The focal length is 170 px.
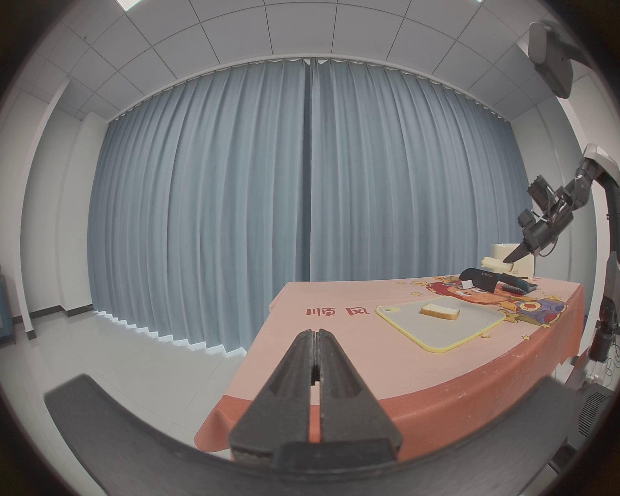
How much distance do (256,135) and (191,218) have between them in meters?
0.861

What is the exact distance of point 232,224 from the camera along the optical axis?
1224mm

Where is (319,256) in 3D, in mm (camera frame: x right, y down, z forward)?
(69, 57, 1166)

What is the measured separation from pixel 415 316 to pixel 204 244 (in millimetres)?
1391

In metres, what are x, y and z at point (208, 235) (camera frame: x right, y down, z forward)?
(-0.798, -0.101, 1.208)

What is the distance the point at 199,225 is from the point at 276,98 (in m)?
1.282

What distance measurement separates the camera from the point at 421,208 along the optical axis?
119.6 cm

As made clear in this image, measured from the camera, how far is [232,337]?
1223 mm

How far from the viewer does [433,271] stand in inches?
47.07

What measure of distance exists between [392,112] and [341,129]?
0.588m

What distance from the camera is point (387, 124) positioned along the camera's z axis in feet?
3.895

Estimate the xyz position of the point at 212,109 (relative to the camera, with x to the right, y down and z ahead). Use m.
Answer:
(-0.935, -1.331, 1.181)

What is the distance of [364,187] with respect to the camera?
119.0cm

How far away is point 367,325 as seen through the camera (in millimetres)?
295

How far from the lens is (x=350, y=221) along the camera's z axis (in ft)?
3.930

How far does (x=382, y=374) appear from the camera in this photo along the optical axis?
0.533ft

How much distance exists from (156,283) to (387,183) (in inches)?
86.03

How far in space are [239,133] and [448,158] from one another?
1895 mm
